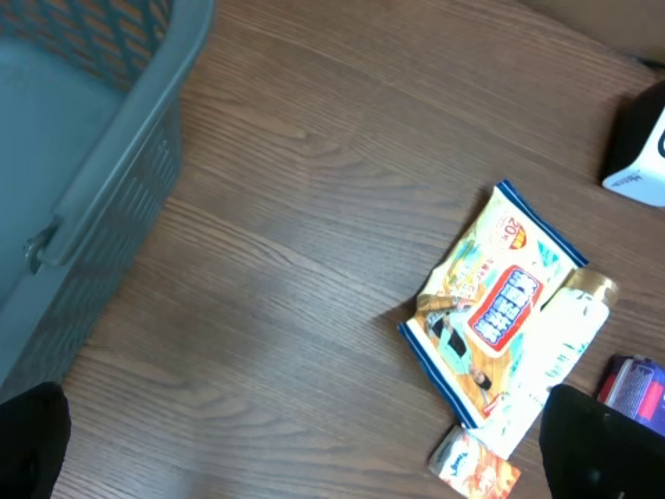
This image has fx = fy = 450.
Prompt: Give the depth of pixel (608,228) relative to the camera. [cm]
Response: 53.7 cm

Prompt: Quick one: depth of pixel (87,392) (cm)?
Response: 41.8 cm

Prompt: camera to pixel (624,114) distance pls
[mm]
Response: 551 mm

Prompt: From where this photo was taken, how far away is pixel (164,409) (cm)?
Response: 43.0 cm

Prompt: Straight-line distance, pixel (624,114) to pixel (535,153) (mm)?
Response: 124 mm

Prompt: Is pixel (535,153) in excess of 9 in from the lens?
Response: Yes

